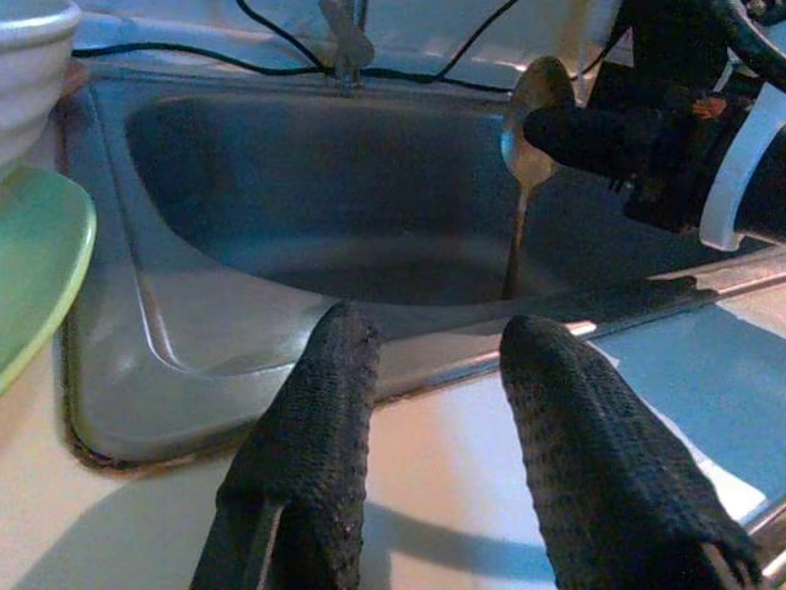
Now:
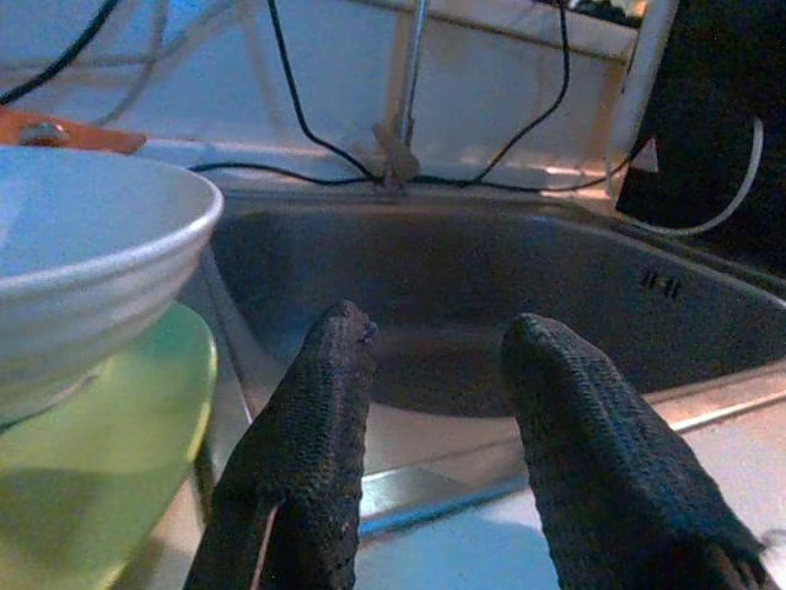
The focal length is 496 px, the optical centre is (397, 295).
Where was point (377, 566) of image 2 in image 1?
hidden
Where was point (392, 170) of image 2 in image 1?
[344, 57]
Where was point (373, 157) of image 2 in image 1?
[324, 44]
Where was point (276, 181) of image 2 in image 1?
[211, 67]
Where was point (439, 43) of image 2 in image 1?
out of view
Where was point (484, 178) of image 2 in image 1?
[447, 74]
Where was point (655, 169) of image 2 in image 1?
[631, 62]
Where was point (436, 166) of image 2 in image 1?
[394, 58]
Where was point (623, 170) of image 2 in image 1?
[595, 69]
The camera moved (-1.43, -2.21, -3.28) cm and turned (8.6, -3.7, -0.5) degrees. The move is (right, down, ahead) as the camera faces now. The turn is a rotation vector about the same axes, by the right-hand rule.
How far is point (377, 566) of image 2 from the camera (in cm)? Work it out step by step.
In image 1: hidden, so can't triangulate
Depth by eye ≈ 14.6 cm
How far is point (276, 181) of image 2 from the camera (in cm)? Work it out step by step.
In image 1: (211, 67)
Lens distortion: small
With the camera's turn undone = (211, 67) rotated by (-8.6, 3.7, 0.5) degrees = (257, 154)
Shift in y = 154 − 181 = -27 px
Pixels from centre = 154 − 295 = -141 px
Depth = (focal length × move down − pixels from centre × move ahead) ÷ shift = (496 × (-2.21) − (-141) × (-3.28)) ÷ (-27) = (-1096.16 − 462.48) ÷ (-27) = -1558.64 ÷ (-27) = 57.7 cm
